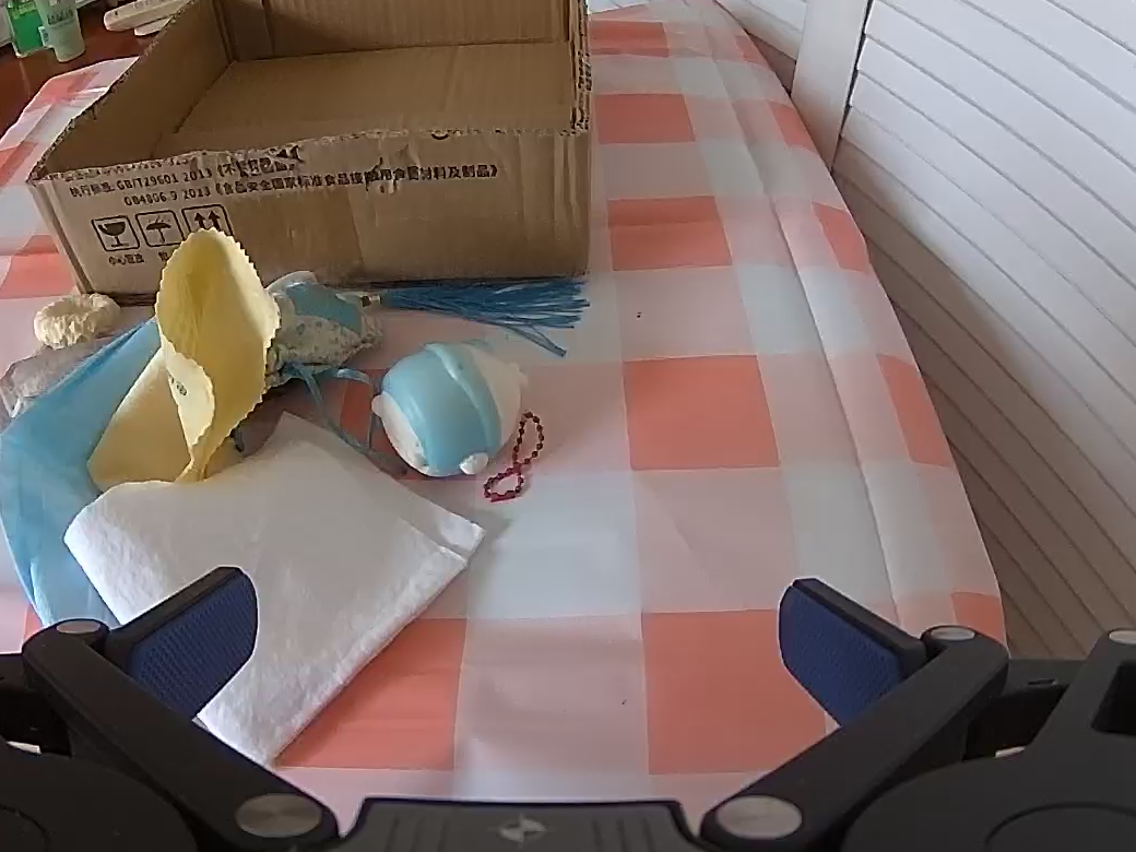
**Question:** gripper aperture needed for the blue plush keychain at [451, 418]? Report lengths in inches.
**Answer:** 2 inches

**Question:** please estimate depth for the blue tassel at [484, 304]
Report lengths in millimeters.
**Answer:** 355 millimeters

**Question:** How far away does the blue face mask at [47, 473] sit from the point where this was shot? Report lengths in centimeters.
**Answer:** 25 centimeters

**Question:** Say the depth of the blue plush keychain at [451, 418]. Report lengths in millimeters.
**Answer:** 269 millimeters

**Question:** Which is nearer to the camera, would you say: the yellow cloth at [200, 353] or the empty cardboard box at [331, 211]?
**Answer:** the yellow cloth

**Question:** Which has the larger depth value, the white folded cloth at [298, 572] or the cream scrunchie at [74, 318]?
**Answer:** the cream scrunchie

